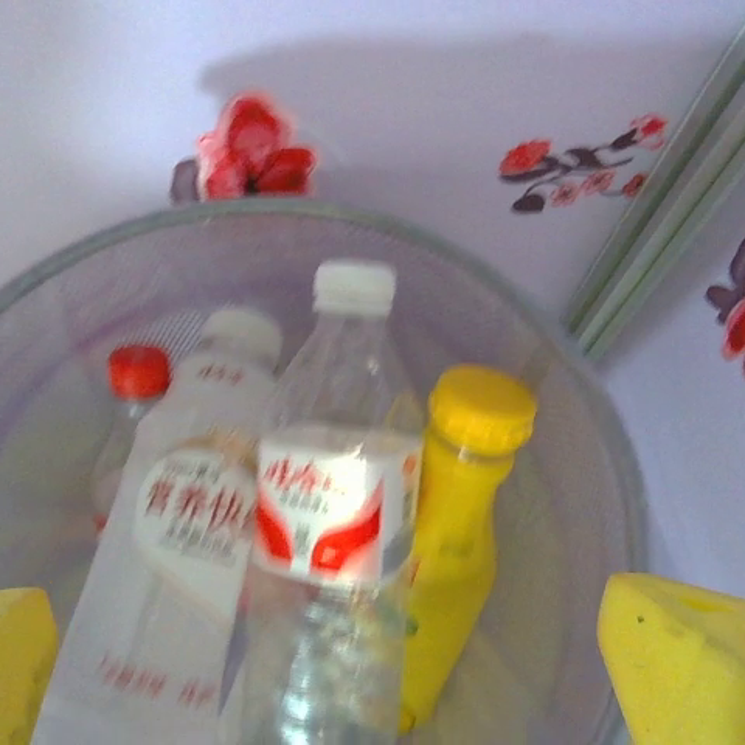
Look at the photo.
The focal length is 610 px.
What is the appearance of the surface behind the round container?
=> It is a pale, lavender-tinted surface decorated with a red floral pattern.
At what distance from the camera does the red-capped bottle seen at (x=135, y=373) appear? A rough figure will do. Say it as you would aloud.
=> Twenty-nine centimetres.
Should the TCP slide left or right to align with the bin seen at (x=16, y=297)?
=> Left.
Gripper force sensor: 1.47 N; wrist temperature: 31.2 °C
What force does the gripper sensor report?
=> 1.47 N
Where does the red-capped bottle seen at (x=135, y=373) sit laterally compared with the fingertips? A rough figure will do. Say it as you would aloud.
=> Left by nine centimetres.
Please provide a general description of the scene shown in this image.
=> Several plastic bottles with differently coloured caps stand in a round, grey mesh container. Behind the container is a pale surface decorated with red flowers and dark branches. Yellow gripper fingers are visible at the lower left and lower right edges.
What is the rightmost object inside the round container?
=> A yellow bottle
